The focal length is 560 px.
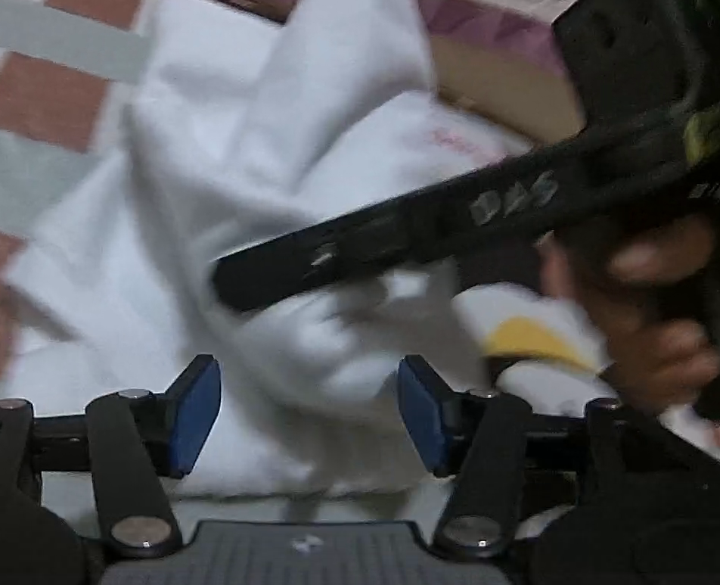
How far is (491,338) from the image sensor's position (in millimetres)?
355

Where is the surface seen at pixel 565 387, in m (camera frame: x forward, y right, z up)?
(0.372, 0.142, -0.067)

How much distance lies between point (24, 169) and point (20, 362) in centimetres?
10.5

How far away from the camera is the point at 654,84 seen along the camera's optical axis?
175 millimetres

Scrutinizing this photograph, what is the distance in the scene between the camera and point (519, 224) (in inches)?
5.40

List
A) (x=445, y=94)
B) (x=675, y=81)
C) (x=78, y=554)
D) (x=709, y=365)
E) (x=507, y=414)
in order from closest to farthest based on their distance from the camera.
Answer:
1. (x=78, y=554)
2. (x=507, y=414)
3. (x=675, y=81)
4. (x=709, y=365)
5. (x=445, y=94)

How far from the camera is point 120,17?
1.114ft

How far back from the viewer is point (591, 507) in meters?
0.067

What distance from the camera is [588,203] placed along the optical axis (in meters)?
0.136

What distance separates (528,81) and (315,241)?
0.503 m

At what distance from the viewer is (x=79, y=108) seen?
27.0cm

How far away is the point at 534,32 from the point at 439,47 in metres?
0.100

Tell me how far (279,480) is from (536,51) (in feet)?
1.642

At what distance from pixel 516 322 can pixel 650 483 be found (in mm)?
318

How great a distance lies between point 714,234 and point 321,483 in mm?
170

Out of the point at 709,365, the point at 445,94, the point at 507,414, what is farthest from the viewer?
the point at 445,94

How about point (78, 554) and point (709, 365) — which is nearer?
point (78, 554)

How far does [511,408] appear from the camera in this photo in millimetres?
101

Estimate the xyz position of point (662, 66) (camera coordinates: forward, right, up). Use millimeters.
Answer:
(168, 108, 75)

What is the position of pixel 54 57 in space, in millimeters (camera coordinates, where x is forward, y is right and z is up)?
(280, -180, 137)

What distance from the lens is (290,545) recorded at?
0.209 ft

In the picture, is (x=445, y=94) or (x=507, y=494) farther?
(x=445, y=94)
